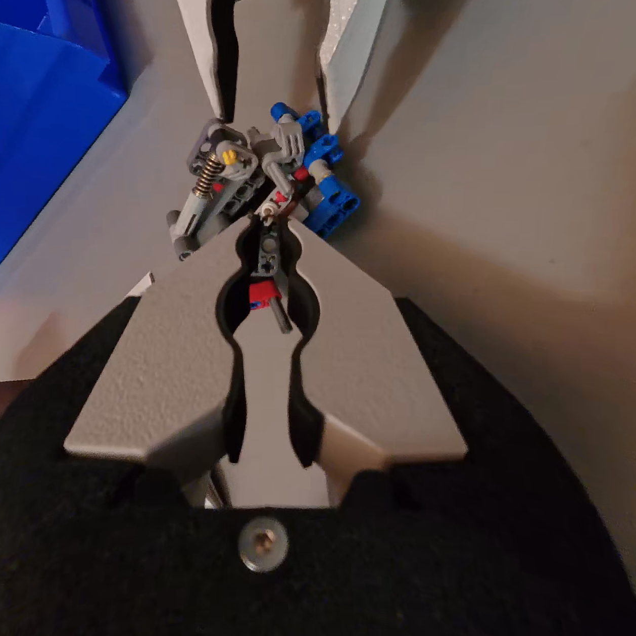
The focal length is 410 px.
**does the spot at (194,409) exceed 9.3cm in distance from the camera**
no

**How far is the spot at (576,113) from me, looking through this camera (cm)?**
12.7

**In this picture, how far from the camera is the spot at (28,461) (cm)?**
6.1

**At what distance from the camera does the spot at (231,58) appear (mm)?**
131

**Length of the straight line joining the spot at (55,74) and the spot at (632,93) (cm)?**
26.9

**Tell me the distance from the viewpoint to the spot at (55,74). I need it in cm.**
20.5

